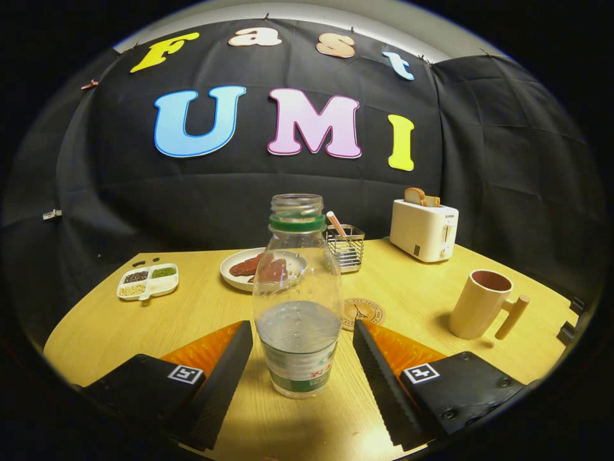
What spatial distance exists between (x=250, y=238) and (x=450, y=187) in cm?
108.3

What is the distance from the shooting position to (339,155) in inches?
27.63

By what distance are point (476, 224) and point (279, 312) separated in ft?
3.990

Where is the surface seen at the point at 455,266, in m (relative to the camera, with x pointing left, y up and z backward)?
(-0.417, -0.111, -0.472)

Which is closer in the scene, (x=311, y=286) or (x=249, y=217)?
(x=311, y=286)

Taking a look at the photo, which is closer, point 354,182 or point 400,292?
point 400,292

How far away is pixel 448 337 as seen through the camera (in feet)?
0.706

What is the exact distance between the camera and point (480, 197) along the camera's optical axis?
834mm

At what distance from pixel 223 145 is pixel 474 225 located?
124.7 cm

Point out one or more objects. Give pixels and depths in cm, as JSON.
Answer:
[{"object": "uncapped bottle", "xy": [297, 300], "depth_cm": 10.9}, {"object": "table", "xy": [149, 326], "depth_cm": 22.7}, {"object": "cup", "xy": [480, 303], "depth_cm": 19.1}]

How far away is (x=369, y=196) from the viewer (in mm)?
778

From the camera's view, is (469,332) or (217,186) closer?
(469,332)

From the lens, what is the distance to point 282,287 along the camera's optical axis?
10.8 centimetres

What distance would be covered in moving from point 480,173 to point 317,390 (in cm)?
126.3

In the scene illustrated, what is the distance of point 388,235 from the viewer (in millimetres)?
850

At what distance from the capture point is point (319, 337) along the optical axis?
0.371 ft

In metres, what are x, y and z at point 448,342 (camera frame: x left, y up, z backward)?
(-0.200, -0.178, -0.202)

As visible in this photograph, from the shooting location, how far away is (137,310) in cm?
25.9
